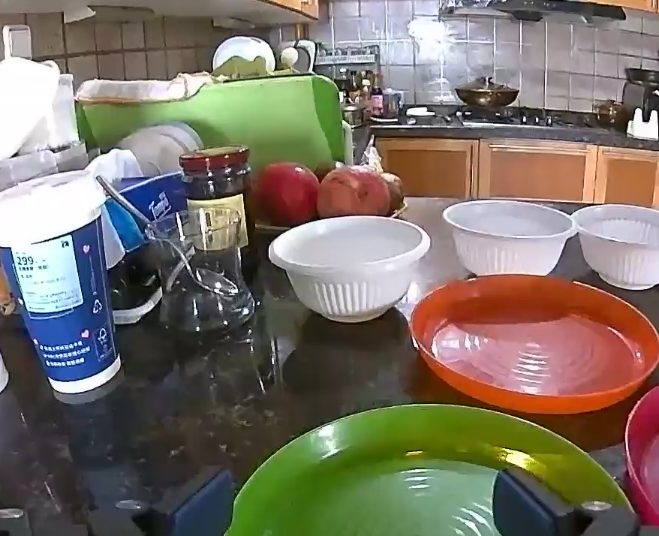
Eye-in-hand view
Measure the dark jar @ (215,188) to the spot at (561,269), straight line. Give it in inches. My estimate is 14.2 in.
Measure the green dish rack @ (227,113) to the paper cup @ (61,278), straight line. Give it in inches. My estimate is 19.3 in.
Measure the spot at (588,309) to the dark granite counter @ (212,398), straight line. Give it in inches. My estimate is 12.5 in.
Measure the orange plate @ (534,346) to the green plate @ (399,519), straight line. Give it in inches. My estimate is 8.2 in.
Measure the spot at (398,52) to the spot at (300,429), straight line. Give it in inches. My estimate is 123.2 in.
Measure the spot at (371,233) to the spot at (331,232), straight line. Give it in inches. My estimate is 1.4 in.
